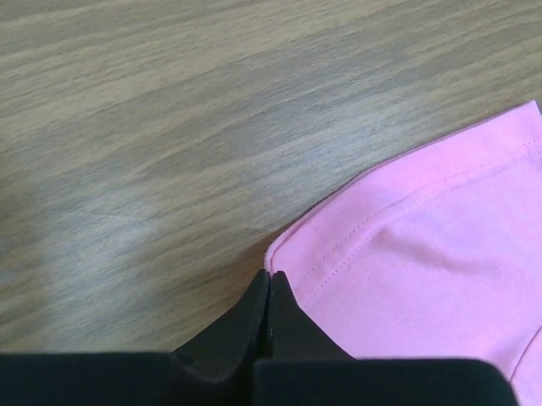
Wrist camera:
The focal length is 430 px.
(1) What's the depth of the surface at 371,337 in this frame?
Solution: 18 centimeters.
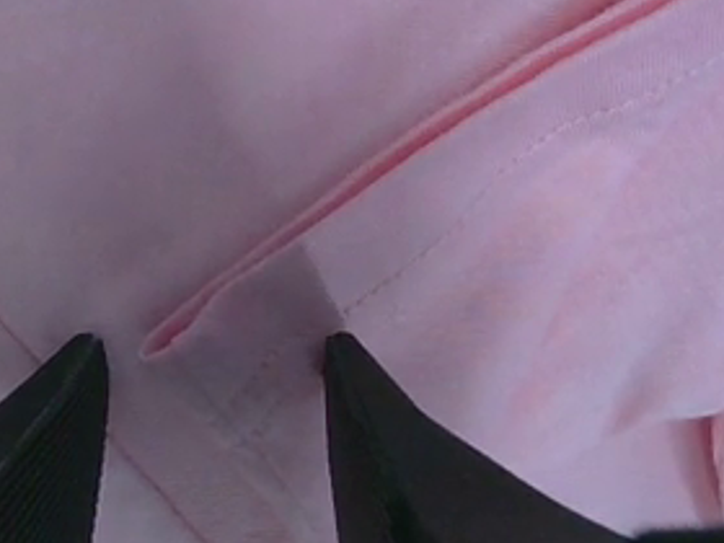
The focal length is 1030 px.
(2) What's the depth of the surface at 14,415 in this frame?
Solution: 11 centimeters.
